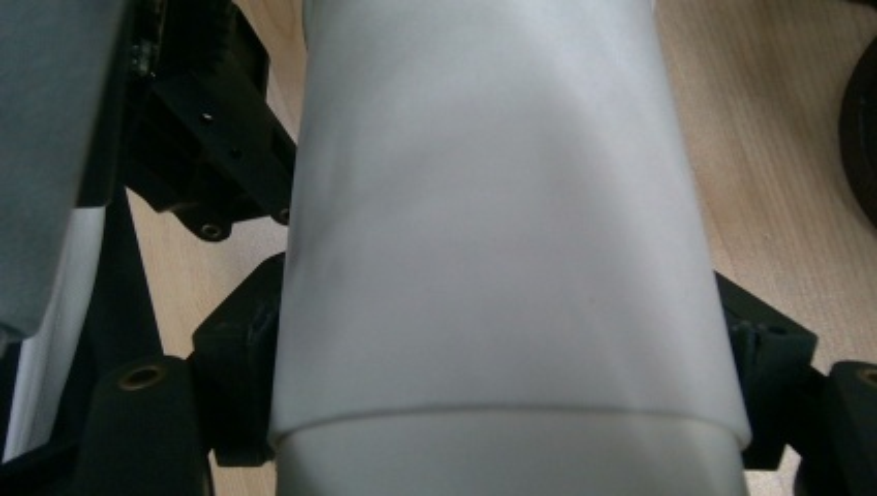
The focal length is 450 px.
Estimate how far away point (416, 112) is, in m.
0.06
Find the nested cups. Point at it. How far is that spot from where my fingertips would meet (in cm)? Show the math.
Where the fingertips would meet: at (473, 273), depth ≈ 11.2 cm
Nested cups: at (497, 257), depth ≈ 5.5 cm
Ahead = object depth - fingertip depth = 5.5 - 11.2 = -5.7 cm
Right of the fingertips ≈ -0.2 cm
Down from the fingertips ≈ -0.5 cm
Total distance = sqrt(ahead^2 + right^2 + down^2) = sqrt((-5.7)^2 + (-0.2)^2 + (-0.5)^2) = 5.7 cm
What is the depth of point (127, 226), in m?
0.22
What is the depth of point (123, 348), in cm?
21.9
